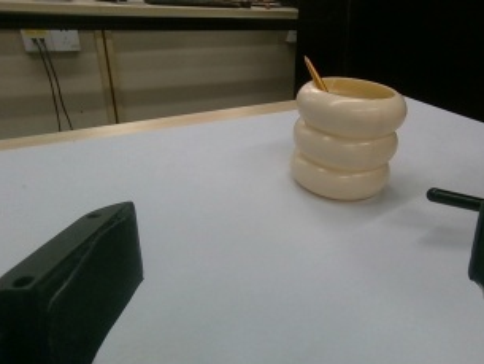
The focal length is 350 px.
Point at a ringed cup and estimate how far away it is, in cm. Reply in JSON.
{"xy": [345, 139], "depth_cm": 30.5}
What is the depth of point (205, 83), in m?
1.658
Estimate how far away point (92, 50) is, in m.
1.330
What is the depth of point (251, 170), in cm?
37.6
